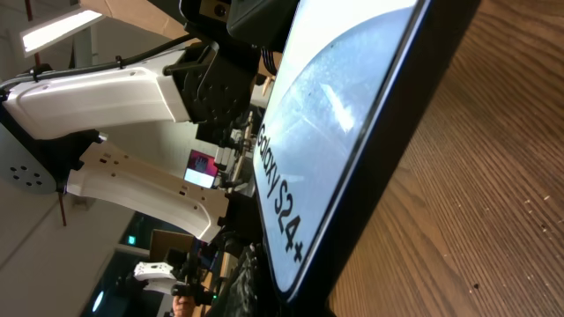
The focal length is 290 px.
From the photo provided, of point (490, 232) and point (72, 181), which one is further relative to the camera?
point (72, 181)

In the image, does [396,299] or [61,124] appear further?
[61,124]

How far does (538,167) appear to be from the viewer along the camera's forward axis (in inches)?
7.04

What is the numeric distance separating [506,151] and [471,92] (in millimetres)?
70

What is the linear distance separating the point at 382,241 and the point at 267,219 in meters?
0.251

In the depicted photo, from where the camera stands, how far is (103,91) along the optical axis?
26.7 centimetres

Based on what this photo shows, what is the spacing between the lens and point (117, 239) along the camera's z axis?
4207mm

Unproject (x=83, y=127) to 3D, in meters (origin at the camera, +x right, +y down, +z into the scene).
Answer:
(-0.204, -0.031, 0.294)

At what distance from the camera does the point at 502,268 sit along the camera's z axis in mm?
180

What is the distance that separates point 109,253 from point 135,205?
14.738 feet

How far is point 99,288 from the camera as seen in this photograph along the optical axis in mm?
3785

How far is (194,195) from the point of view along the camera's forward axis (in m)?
0.398

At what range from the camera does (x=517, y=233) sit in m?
0.178

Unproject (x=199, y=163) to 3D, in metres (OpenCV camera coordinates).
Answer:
(-1.102, 0.088, 3.959)

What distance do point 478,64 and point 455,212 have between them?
0.441 feet

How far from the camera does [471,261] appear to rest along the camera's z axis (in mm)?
202

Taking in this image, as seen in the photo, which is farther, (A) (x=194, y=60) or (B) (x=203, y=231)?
(B) (x=203, y=231)

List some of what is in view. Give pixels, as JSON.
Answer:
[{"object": "screen", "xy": [326, 132]}]
